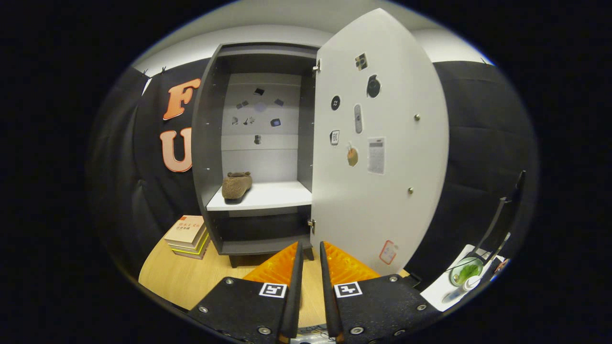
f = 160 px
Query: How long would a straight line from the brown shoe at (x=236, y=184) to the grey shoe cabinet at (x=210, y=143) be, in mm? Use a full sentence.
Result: Going straight from the brown shoe at (x=236, y=184) to the grey shoe cabinet at (x=210, y=143) covers 201 mm.
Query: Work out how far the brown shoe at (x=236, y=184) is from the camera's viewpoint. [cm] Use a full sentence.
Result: The range from the camera to the brown shoe at (x=236, y=184) is 40.1 cm.
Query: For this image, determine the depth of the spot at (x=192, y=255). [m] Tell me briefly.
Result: The depth of the spot at (x=192, y=255) is 0.419 m.
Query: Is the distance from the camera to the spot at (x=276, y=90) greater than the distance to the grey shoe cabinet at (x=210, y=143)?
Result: Yes.
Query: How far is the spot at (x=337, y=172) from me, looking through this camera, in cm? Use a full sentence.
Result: Looking through the camera, the spot at (x=337, y=172) is about 32.2 cm away.
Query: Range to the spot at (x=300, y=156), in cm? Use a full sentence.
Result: The distance from the camera to the spot at (x=300, y=156) is 65.5 cm.
